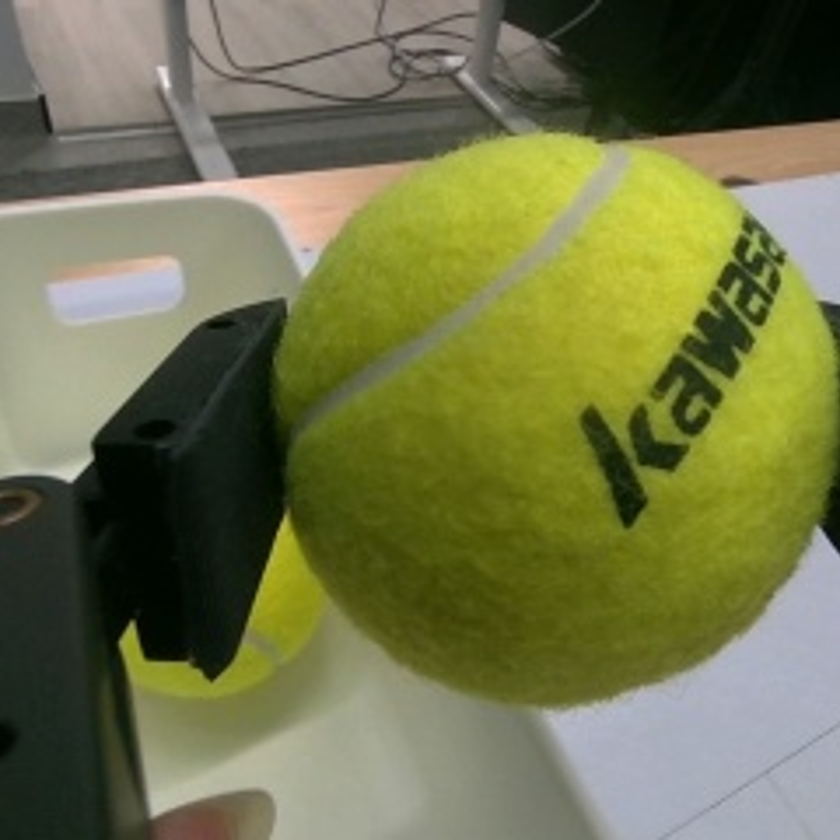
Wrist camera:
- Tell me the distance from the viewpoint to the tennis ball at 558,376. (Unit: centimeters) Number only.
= 7.4
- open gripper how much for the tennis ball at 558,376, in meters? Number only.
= 0.064
